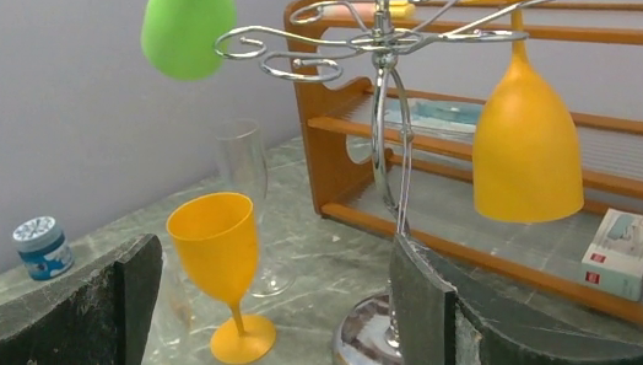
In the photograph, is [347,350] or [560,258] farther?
[560,258]

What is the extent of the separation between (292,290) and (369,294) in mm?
95

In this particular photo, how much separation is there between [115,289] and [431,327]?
0.214 feet

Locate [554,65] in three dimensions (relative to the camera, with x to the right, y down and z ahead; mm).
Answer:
(299, -150, 698)

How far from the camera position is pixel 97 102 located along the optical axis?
31.99 inches

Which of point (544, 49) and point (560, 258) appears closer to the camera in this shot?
point (560, 258)

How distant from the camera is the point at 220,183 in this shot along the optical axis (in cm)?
92.6

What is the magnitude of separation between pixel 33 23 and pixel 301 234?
47.9 cm

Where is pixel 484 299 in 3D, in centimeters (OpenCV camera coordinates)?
(2.8, 2.0, 9.4)

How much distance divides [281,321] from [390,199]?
24.7 centimetres

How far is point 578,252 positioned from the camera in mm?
646

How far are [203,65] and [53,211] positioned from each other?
0.519m

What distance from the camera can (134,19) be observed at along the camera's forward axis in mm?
811

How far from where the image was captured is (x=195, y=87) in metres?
0.911

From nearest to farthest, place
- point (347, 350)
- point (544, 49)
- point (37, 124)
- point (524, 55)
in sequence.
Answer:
point (524, 55) → point (347, 350) → point (544, 49) → point (37, 124)

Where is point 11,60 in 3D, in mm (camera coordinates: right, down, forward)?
(-434, -170, 719)

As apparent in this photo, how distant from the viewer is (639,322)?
1.724 ft

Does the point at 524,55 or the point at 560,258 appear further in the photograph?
the point at 560,258

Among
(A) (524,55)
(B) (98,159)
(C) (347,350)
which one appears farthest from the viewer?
(B) (98,159)

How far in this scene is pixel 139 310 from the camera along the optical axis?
0.127 metres

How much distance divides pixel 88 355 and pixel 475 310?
70 mm

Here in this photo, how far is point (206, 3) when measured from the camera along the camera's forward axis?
0.403 m

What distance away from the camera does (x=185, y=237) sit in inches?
20.51
